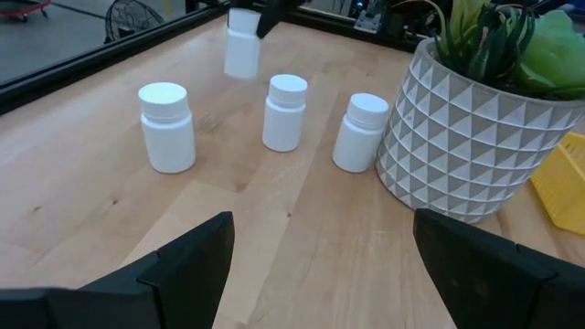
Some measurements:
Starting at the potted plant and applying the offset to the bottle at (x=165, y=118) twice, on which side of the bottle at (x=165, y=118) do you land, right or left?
left
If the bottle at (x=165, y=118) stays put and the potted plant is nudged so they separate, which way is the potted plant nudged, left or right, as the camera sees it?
right
